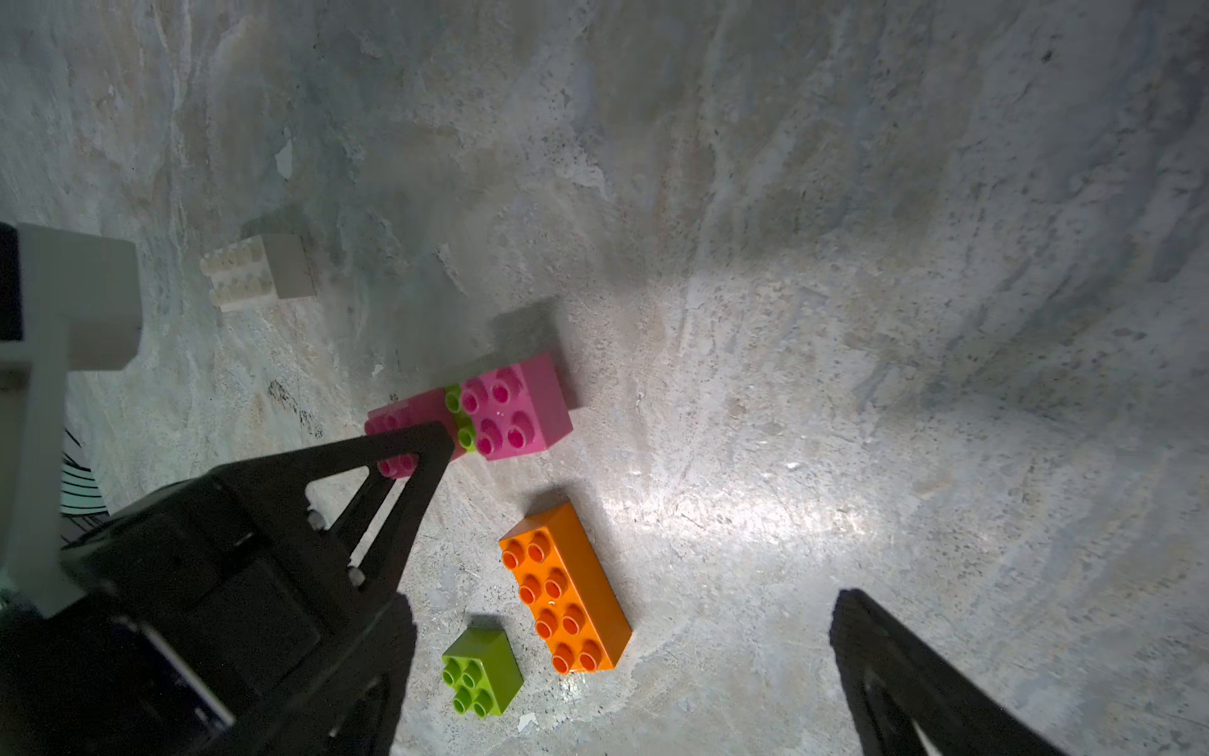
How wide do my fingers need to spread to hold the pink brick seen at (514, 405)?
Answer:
Roughly 3.8 cm.
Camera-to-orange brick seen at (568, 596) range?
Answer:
Roughly 18.1 cm.
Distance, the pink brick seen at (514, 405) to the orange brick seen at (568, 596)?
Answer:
Roughly 8.2 cm.
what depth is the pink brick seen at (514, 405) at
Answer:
Roughly 16.3 cm.
